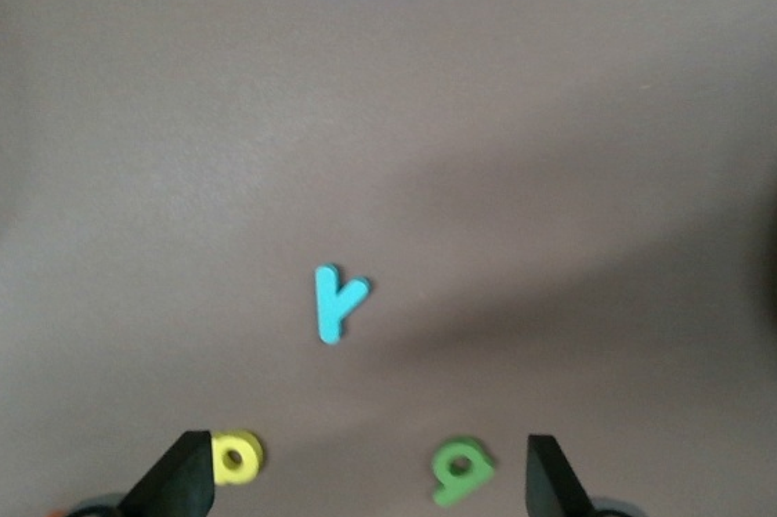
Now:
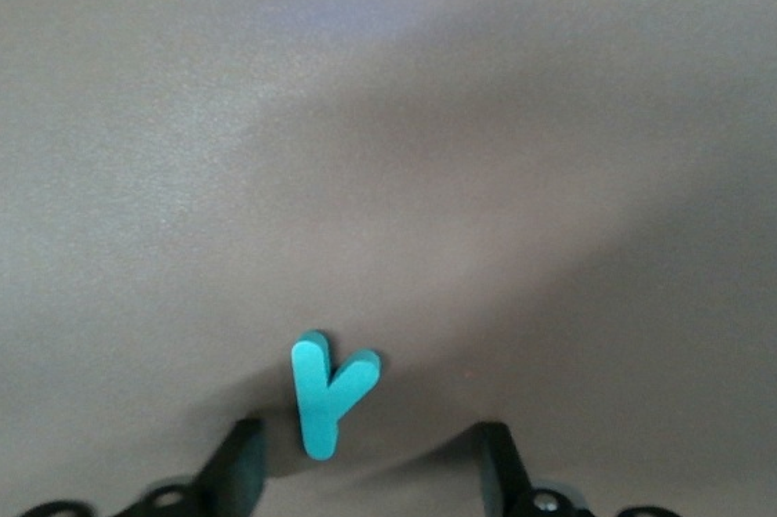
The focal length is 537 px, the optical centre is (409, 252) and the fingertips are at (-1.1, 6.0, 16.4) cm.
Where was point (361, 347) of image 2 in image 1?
[359, 275]
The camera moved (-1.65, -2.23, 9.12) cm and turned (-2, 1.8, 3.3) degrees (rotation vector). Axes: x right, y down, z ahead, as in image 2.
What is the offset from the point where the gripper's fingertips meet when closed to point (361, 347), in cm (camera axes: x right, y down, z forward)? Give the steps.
Match in image 1: (359, 275)
Lens distortion: small
Without the rotation = (359, 275) rotated by (2, -1.8, -3.3) degrees = (343, 260)
Parallax in y = 260 − 347 = -87 px
Pixels from centre = 260 − 252 = 8 px
Depth = (focal length × move down − pixels from centre × move ahead) ÷ parallax = (537 × (-2.23) − 8 × 9.12) ÷ (-87) = (-1197.51 − 72.96) ÷ (-87) = -1270.47 ÷ (-87) = 14.6 cm
Right of the camera = (x − centre x) × depth ÷ focal length = (361 − 409) × 14.6 ÷ 537 = -1.3 cm
Down from the camera = (y − centre y) × depth ÷ focal length = (347 − 252) × 14.6 ÷ 537 = 2.6 cm
Offset = (right, down, depth) − fingertips = (-1.3, 2.6, 14.6) − (-1.1, 6.0, 16.4) = (-0.2, -3.4, -1.8) cm
Between the fingers? no
